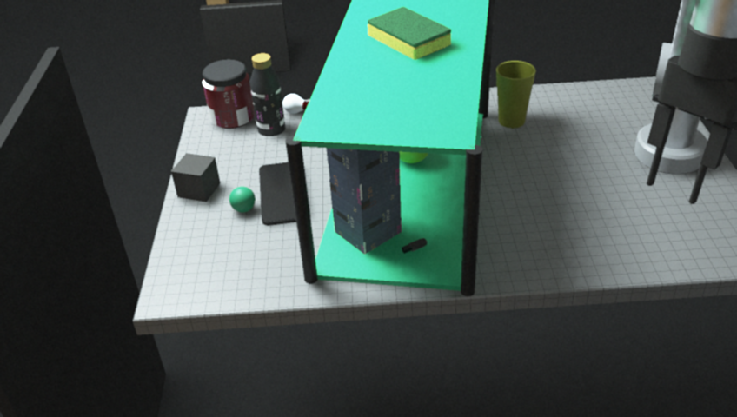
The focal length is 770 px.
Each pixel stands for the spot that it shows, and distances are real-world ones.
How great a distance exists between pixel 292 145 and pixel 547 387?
117.2cm

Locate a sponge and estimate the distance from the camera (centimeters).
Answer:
(409, 32), 107.1 centimeters

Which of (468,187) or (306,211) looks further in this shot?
(306,211)

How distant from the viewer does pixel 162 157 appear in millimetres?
2680

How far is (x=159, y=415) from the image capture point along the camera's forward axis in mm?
1825

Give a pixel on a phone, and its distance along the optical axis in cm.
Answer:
(276, 195), 120.1 cm

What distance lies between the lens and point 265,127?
1337 mm

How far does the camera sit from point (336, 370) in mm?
1907

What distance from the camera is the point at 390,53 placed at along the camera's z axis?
108.0 cm

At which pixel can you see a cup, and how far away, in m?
(514, 92), 1.280 m

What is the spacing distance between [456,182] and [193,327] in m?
0.456

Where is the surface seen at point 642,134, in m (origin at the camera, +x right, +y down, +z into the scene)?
(0.440, -0.119, 1.237)

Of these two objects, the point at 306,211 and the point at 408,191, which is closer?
the point at 306,211

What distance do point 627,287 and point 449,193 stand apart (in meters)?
0.300

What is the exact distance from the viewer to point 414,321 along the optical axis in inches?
79.58

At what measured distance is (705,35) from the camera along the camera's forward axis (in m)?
0.805

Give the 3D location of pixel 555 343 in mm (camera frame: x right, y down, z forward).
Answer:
(472, 341, 1941)

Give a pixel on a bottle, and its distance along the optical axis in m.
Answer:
(267, 97), 1.300 m

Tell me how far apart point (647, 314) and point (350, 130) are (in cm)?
136.0

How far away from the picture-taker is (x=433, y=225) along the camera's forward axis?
3.690ft

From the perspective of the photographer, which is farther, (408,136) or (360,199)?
(360,199)
